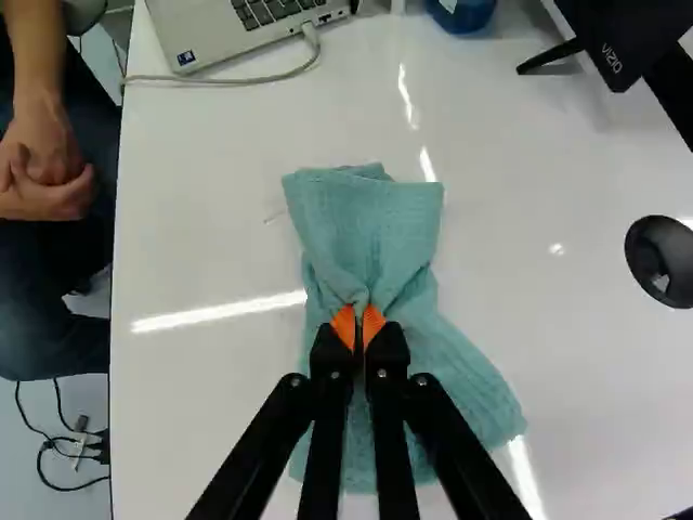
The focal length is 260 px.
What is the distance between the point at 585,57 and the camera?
0.986 feet

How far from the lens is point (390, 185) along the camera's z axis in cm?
21.5

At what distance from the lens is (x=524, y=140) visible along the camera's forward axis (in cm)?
26.6

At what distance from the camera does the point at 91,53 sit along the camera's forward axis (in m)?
1.388

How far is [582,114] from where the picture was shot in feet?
0.904

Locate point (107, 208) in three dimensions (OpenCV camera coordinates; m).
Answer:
(-0.497, -0.123, 0.505)

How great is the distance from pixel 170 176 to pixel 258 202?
0.095 m

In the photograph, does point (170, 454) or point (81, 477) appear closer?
point (170, 454)

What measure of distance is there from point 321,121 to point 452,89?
15.0 centimetres

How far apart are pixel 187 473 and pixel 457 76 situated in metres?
0.451

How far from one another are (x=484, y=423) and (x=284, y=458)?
144 millimetres

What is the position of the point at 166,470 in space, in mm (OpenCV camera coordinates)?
(-142, 148, 187)

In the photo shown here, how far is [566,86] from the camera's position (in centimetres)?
28.7

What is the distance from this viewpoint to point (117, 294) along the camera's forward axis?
0.221 meters

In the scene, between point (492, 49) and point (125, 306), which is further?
point (492, 49)

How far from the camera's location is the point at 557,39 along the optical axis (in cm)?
30.9

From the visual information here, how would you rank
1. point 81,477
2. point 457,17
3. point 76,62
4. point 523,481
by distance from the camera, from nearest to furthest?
point 523,481 < point 457,17 < point 76,62 < point 81,477
